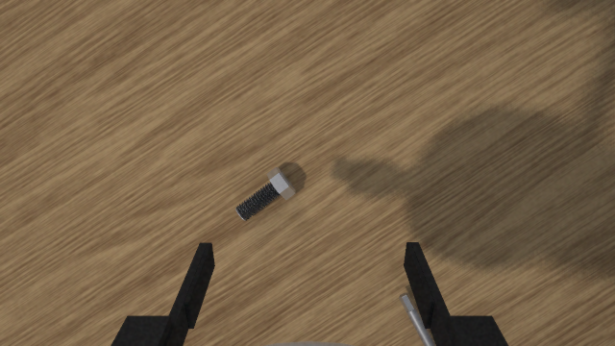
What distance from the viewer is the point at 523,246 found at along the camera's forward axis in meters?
0.250

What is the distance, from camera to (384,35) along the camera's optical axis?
10.33 inches

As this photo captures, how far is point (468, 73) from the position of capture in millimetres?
258

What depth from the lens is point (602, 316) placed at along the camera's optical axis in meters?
0.244

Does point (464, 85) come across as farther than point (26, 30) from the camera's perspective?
No

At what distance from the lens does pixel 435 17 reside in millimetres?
261

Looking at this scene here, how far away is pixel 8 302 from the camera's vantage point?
0.877 ft

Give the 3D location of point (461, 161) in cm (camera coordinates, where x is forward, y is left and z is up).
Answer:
(25.5, -10.2, 0.7)

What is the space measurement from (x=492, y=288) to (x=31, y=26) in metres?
0.368

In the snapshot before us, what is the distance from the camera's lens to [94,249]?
266 millimetres

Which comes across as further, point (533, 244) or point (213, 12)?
point (213, 12)

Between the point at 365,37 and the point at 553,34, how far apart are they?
0.406ft

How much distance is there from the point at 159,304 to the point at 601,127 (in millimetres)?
315

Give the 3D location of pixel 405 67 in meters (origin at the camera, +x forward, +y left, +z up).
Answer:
(0.260, -0.066, 0.071)

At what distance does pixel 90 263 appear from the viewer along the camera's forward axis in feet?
0.871

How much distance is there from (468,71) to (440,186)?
0.080 m

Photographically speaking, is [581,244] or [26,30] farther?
[26,30]
